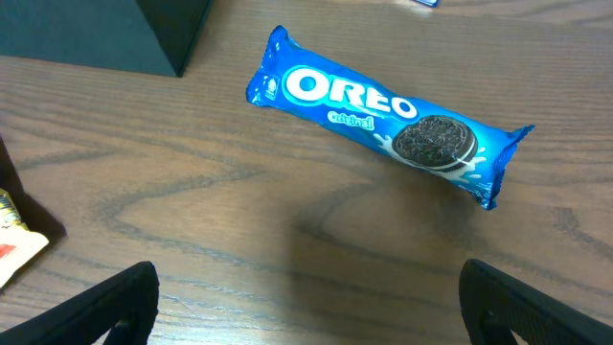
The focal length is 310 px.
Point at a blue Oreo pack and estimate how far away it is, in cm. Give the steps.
Pixel: (442, 143)
Endpoints: (264, 56), (505, 165)
Size in the image = √((505 - 264)² + (165 - 56)²) = 265 px
Real size ≈ 16.9 cm
Depth = focal length · real size / size in the image = 310 · 16.9 / 265 = 19.8 cm
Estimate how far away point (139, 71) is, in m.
0.254
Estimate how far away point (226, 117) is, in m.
0.240
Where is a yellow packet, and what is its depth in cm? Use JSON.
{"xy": [22, 242], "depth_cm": 18.6}
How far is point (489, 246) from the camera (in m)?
0.200
